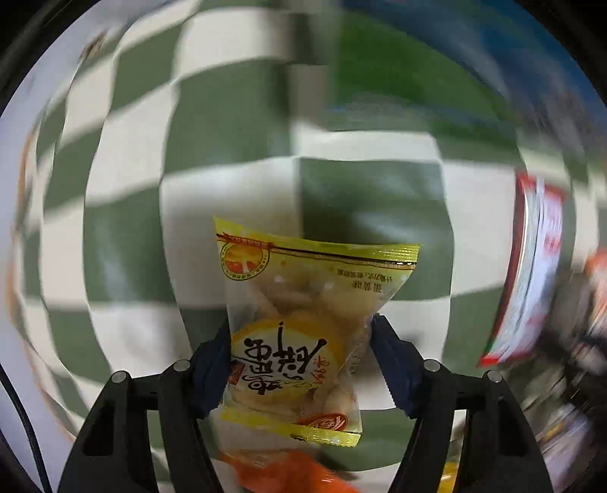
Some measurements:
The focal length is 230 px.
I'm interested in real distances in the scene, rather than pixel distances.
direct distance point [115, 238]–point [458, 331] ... 15.9 centimeters
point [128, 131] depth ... 8.2 centimeters
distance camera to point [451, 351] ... 7.9 centimeters
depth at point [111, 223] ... 8.3 centimeters
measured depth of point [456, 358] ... 8.0 centimeters
